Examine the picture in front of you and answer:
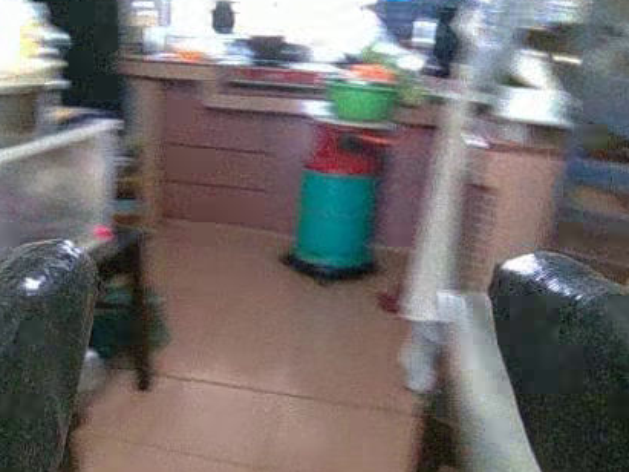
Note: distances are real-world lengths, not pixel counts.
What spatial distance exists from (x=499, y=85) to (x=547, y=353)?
105.1 cm

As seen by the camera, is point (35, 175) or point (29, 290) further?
point (35, 175)

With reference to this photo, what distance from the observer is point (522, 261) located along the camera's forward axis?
0.10m

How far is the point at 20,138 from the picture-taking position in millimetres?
1033

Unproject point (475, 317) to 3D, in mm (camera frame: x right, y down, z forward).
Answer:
(100, 52, 398)

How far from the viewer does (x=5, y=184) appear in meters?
0.99

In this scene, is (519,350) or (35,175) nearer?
(519,350)

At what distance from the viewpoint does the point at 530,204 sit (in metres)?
1.08

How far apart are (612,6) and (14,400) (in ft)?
3.68

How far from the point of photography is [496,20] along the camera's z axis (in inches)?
41.89

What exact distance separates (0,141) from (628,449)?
1109mm

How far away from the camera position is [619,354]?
0.07 meters

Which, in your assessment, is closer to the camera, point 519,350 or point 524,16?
point 519,350

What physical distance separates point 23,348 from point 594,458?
0.225 feet

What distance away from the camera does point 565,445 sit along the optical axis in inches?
3.21

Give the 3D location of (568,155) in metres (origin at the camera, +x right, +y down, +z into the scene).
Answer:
(0.394, -0.124, 1.016)

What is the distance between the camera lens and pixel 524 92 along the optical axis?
3.449ft
